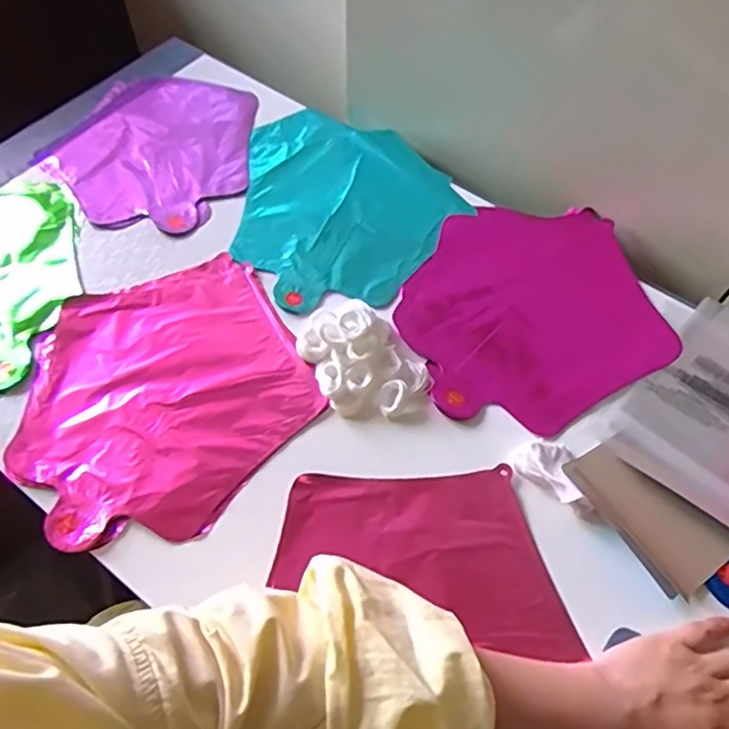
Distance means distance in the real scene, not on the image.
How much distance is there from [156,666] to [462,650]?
15.0cm

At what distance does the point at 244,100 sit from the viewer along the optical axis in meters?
0.71

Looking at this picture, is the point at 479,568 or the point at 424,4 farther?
the point at 424,4

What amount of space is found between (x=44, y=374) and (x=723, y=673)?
1.798 feet

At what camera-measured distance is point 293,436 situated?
495 mm

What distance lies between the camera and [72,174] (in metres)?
0.64

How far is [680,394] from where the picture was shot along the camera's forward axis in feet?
1.71

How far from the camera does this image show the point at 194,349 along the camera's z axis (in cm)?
53.2

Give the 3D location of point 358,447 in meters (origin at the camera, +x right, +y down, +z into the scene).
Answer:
(-0.005, 0.066, 0.491)

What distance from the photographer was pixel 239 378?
51.8 cm

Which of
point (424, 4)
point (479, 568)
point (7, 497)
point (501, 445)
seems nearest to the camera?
point (479, 568)

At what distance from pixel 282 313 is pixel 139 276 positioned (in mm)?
137

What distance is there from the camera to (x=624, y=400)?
0.52 m

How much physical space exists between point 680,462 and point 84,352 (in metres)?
0.50

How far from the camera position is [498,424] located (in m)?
0.50

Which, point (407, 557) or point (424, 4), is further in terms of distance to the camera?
point (424, 4)

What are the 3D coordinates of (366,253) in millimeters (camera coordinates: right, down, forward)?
(2, -107, 596)

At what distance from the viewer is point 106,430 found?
1.609 ft

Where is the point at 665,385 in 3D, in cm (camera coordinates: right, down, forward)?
(25.6, 1.8, 52.5)

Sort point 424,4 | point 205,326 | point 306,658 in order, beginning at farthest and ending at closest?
point 424,4 > point 205,326 > point 306,658

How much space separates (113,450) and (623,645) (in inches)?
15.47

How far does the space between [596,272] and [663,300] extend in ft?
0.21

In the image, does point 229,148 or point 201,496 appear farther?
point 229,148
